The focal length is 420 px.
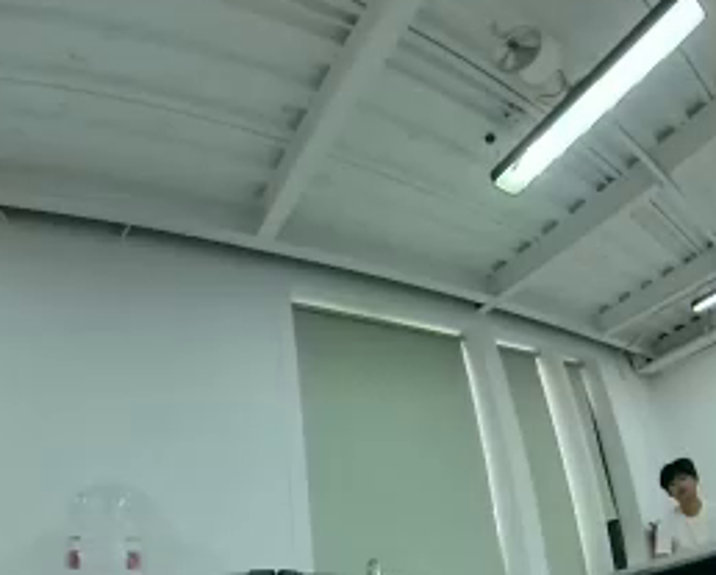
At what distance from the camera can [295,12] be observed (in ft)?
5.00

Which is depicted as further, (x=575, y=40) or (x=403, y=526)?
(x=403, y=526)

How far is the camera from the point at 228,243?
2365 mm

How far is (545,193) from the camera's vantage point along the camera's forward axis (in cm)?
260.0

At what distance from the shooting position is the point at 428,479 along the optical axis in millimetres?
2275

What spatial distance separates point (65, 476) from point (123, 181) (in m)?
1.48

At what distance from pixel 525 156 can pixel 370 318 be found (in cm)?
131.5

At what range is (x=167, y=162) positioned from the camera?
1.94 meters

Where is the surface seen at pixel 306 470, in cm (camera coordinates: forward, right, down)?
(187.0, -22.6, 87.5)

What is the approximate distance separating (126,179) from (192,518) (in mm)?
1691

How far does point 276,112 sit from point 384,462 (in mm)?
1845

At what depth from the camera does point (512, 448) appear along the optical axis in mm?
2683

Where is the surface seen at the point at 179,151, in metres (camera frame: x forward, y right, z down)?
(1.910, -0.840, -0.690)

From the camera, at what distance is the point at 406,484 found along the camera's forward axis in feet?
7.12

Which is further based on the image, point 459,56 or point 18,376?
point 459,56

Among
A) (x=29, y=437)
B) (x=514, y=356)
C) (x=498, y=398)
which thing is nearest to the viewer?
(x=29, y=437)

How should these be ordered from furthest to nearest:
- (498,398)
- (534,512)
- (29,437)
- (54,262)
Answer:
(498,398)
(534,512)
(54,262)
(29,437)

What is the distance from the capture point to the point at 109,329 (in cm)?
169.4

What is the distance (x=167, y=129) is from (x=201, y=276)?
0.77 metres

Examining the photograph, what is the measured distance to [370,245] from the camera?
2696mm

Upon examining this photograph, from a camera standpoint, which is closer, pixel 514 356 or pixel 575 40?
pixel 575 40

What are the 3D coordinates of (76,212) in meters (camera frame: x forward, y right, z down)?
(1.808, -1.375, -0.426)

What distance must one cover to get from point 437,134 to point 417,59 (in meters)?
0.43
